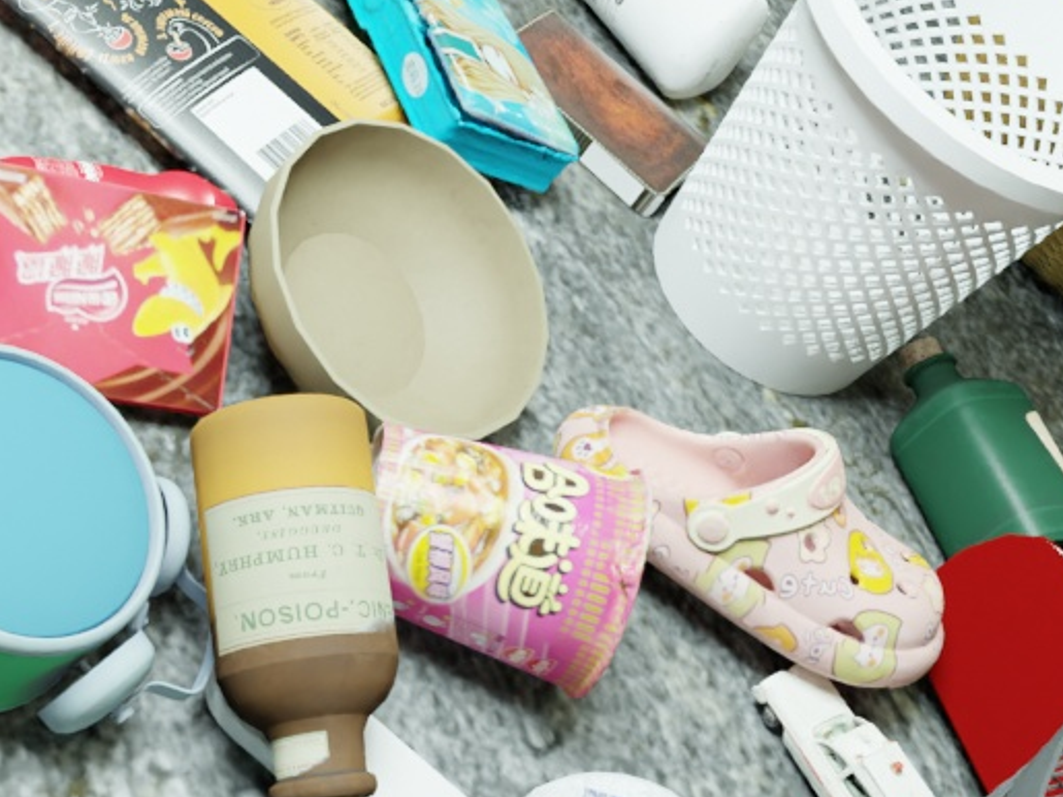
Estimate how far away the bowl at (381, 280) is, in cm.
83.8
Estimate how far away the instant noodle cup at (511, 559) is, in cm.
76.8
